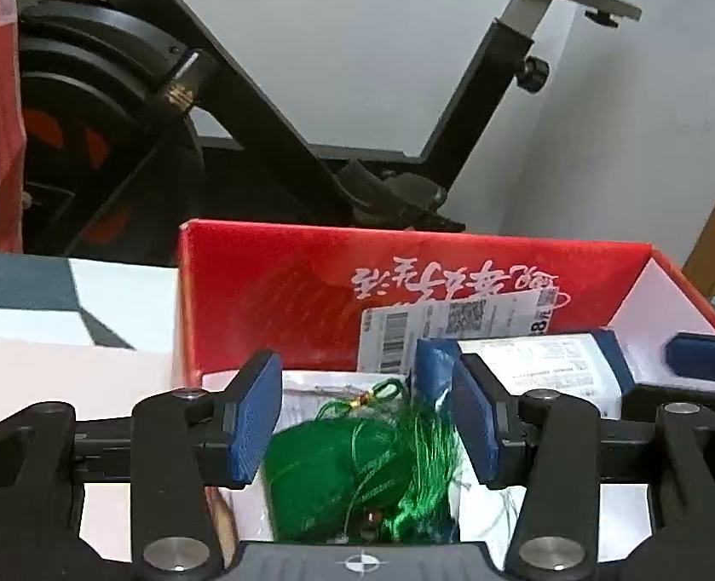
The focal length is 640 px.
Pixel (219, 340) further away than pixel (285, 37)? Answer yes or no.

no

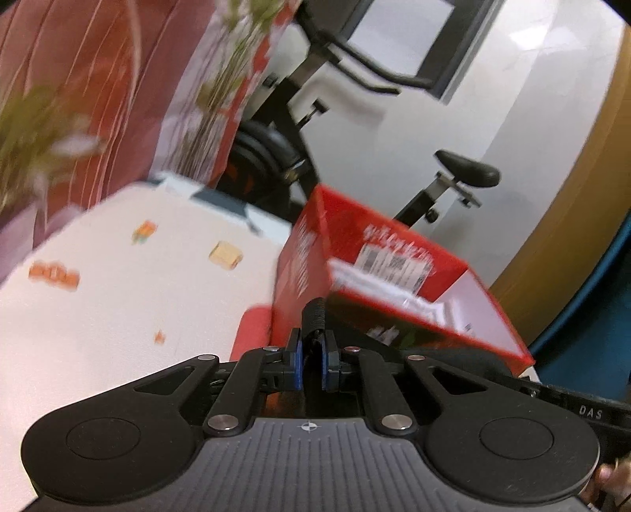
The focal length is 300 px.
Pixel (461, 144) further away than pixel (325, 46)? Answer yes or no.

yes

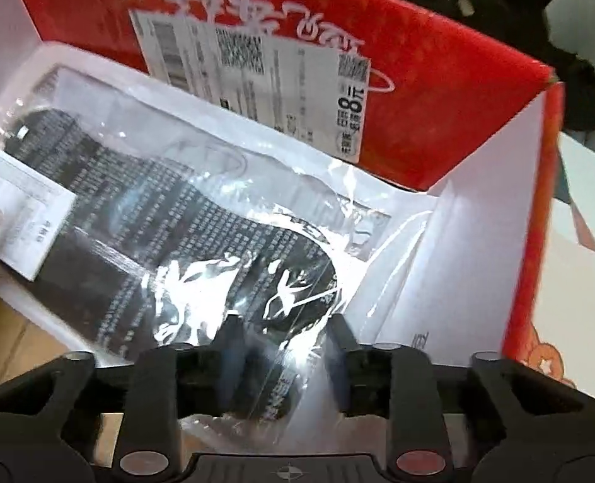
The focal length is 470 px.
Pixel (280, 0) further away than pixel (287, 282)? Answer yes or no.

no

